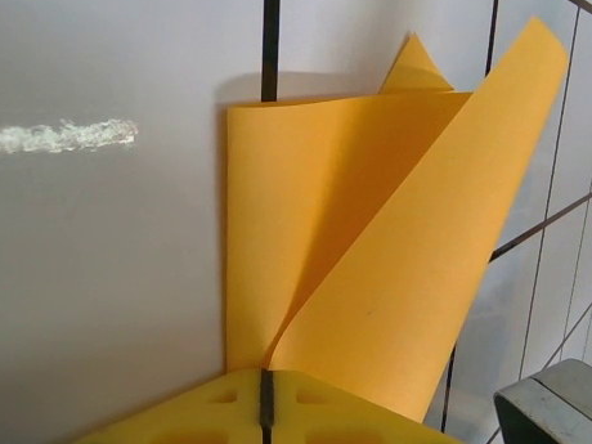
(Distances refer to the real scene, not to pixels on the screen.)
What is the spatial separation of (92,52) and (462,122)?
74 mm

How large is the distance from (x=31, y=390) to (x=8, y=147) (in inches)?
1.21

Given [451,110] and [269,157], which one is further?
[451,110]

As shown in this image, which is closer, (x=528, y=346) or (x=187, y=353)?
(x=187, y=353)

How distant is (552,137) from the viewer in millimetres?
233

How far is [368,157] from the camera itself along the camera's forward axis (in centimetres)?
10.3

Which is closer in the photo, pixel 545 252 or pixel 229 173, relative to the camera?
pixel 229 173

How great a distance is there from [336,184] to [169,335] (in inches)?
1.67

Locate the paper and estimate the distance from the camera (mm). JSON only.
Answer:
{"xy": [366, 247], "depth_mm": 98}

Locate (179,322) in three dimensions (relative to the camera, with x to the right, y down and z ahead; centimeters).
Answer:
(-1.9, 1.6, 8.0)

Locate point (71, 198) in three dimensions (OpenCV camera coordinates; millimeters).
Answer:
(-28, -3, 62)

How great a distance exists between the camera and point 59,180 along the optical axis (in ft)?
0.197

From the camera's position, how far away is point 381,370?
0.348 ft

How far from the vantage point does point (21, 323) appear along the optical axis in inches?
2.34

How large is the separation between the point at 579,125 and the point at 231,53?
0.251m

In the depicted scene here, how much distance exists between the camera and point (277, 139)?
3.32 inches

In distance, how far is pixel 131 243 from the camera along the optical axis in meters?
0.070

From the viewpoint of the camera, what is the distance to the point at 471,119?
4.17 inches
